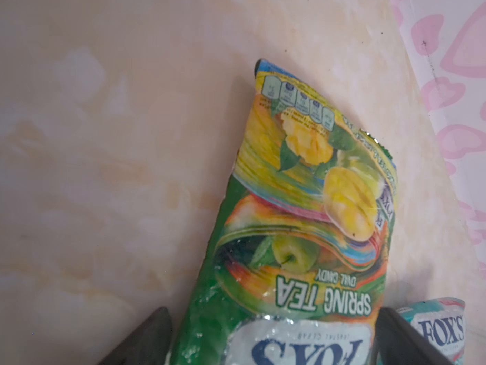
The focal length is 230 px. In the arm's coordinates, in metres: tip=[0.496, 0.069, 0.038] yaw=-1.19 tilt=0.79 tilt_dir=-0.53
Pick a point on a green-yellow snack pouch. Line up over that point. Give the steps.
Green-yellow snack pouch: pixel (277, 330)
Going straight down, the gripper lands at: (264, 318)
Error right in the picture ~ 0.006 m
Error up in the picture ~ -0.007 m
Picture right, in the arm's axes = (cos(yaw), sin(yaw)) = (cos(-1.19), sin(-1.19)) = (0.372, -0.928)
Picture up, in the arm's axes = (-sin(yaw), cos(yaw)) = (0.928, 0.372)
Move = error right * picture right + error up * picture up = 0.006 * (0.372, -0.928) + (-0.007) * (0.928, 0.372) = (-0.004, -0.008) m
Target = tip + move = (0.496, 0.069) + (-0.004, -0.008) = (0.492, 0.061) m
Distance to move = sqrt((-0.004)**2 + (-0.008)**2) = 0.009 m
Already lined up (within 0.02 m)? 0.009 < 0.02, so yes
